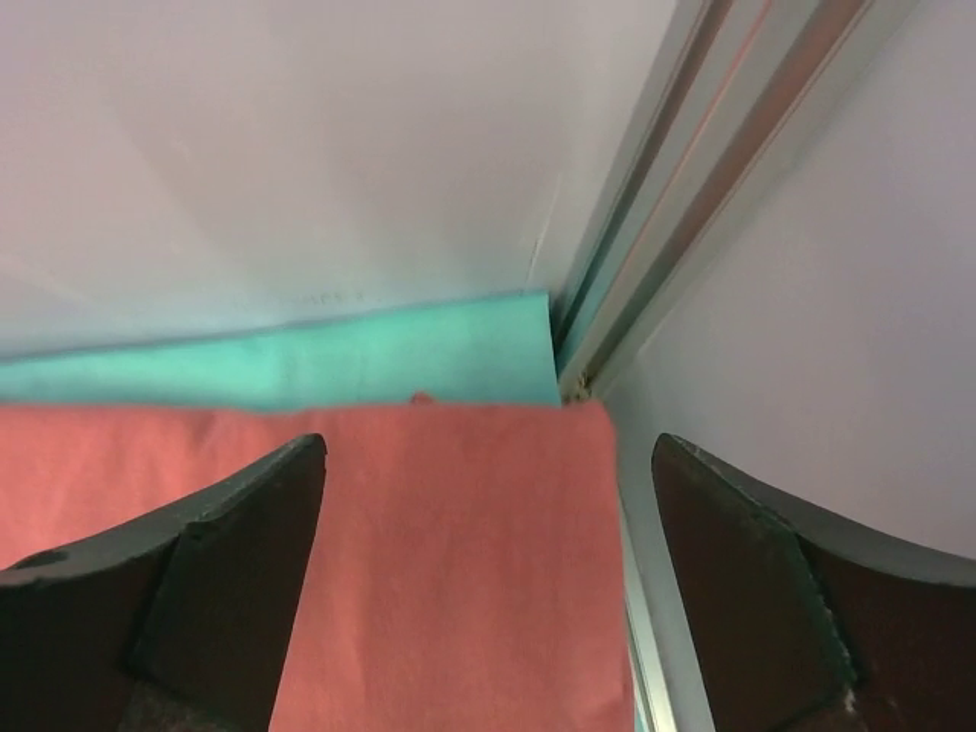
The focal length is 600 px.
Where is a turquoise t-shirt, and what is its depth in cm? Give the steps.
Pixel: (307, 366)
Endpoints: (21, 357), (551, 348)
Span in pixels = sqrt((551 - 21)**2 + (357 - 348)**2) = 530 px
True span ~ 20.3 cm
Distance from the camera = focal length * true span / span in pixels = 600 * 20.3 / 530 = 23.0 cm
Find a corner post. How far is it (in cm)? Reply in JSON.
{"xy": [687, 199], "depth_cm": 15.1}
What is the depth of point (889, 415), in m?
0.12
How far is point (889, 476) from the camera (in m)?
0.12
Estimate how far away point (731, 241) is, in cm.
15.5
